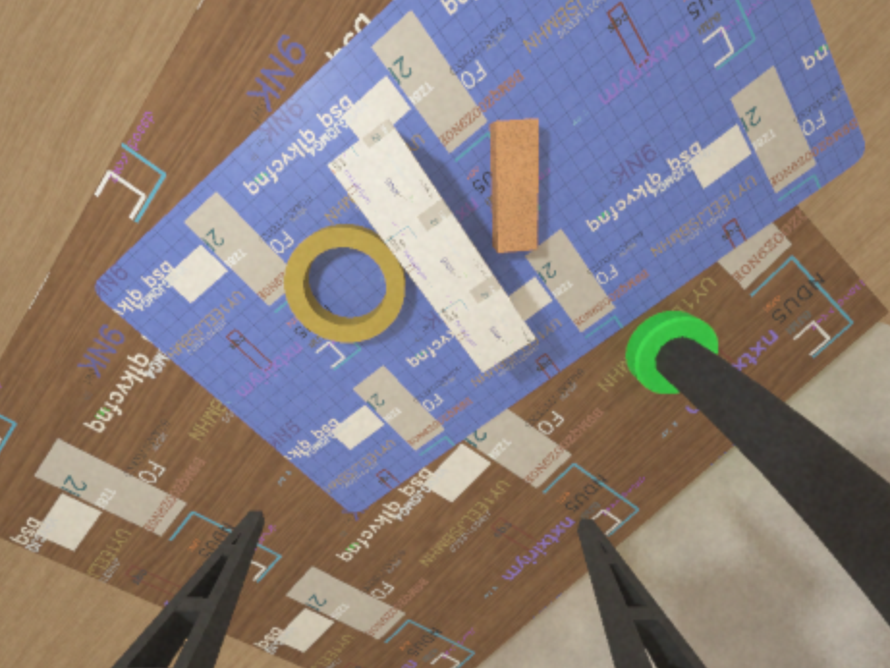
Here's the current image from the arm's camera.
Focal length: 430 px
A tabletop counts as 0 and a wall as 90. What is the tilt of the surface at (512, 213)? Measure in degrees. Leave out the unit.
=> 0
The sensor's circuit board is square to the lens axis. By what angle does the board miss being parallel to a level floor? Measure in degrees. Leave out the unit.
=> 23
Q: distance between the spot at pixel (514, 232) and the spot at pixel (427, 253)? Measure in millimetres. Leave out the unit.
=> 101
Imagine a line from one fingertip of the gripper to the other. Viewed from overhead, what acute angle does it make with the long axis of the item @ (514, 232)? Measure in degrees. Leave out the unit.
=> 84
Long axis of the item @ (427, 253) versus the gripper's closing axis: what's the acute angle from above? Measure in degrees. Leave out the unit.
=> 53
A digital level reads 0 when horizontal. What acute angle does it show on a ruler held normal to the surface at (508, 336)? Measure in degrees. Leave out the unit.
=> 90
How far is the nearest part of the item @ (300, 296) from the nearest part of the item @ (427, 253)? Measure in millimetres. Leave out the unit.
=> 10
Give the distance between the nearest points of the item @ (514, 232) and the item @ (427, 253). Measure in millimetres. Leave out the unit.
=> 15
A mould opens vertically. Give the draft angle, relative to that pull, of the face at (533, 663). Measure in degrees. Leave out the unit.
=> 0
